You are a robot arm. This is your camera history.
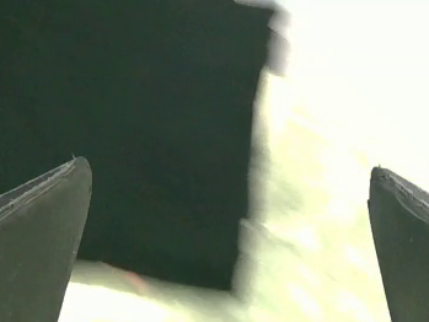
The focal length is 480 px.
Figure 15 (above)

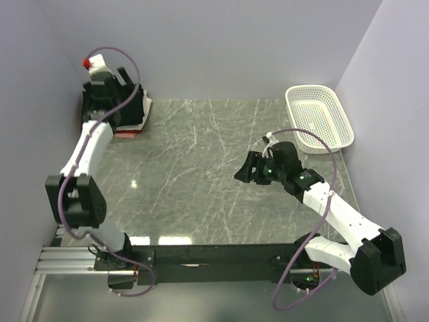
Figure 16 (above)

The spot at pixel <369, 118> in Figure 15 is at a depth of 0.499 m.
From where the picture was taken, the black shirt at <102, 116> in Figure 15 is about 0.359 m away.
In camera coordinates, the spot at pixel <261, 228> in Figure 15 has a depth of 0.441 m.
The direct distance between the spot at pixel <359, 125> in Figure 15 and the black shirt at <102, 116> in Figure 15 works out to 0.269 m.
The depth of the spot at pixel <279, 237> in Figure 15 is 0.441 m.
